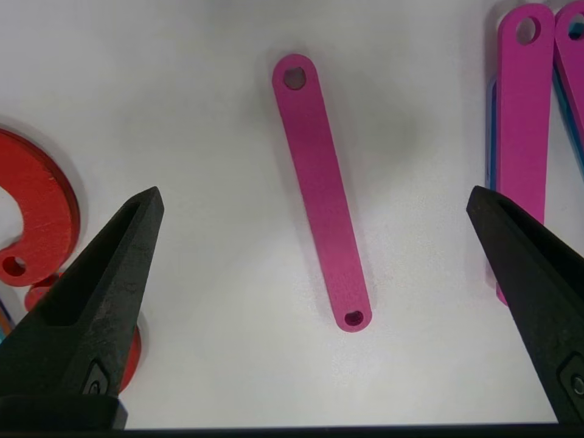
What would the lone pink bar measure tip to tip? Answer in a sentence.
It measures roughly 128 millimetres.
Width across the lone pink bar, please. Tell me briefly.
Maybe 18 millimetres.
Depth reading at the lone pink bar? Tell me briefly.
Roughly 166 millimetres from the viewpoint.
